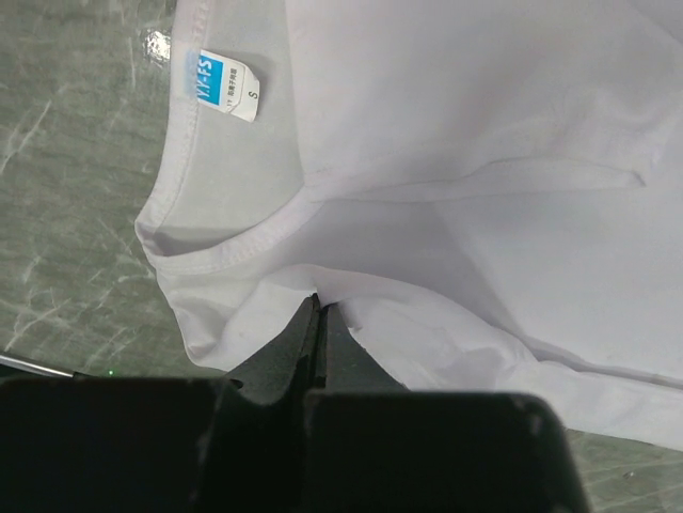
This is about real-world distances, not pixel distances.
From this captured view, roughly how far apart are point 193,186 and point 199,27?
2.92 inches

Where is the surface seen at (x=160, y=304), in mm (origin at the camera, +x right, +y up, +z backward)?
(-114, -28, -264)

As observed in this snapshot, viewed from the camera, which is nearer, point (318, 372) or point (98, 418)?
point (98, 418)

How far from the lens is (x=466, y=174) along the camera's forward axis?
203 mm

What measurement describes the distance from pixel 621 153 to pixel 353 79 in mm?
127

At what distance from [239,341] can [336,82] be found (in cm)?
15.7

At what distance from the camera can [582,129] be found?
0.605ft

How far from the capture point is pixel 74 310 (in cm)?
27.0

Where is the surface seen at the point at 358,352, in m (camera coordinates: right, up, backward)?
(0.004, -0.021, -0.096)

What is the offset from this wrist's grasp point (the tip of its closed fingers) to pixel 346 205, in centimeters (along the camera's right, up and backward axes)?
(0.9, 4.5, -6.8)

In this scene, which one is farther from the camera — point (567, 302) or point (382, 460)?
point (567, 302)

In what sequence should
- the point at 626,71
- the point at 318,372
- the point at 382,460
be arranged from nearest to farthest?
the point at 382,460
the point at 318,372
the point at 626,71

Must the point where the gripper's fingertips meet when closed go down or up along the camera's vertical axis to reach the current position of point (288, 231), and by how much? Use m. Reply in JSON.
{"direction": "up", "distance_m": 0.033}

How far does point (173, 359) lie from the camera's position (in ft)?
0.97

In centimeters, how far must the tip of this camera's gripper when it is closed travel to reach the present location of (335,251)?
8.6

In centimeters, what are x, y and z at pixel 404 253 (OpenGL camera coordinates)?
(3.6, 0.3, -23.3)

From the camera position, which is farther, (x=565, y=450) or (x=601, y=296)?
(x=601, y=296)

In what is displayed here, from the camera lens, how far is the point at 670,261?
0.755 ft

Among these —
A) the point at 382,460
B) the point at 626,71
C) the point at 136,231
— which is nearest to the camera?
the point at 382,460

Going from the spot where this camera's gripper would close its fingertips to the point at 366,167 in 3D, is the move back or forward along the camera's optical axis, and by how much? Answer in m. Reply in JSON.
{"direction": "forward", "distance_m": 0.051}

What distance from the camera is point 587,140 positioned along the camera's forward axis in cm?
18.7

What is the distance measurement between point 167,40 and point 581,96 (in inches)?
7.01

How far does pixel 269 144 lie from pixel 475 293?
14.4 cm

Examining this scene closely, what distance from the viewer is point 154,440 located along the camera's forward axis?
0.03 m

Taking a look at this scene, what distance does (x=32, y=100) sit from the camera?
19.2 cm

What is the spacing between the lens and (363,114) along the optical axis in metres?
0.19

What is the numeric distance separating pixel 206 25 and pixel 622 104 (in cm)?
17.9
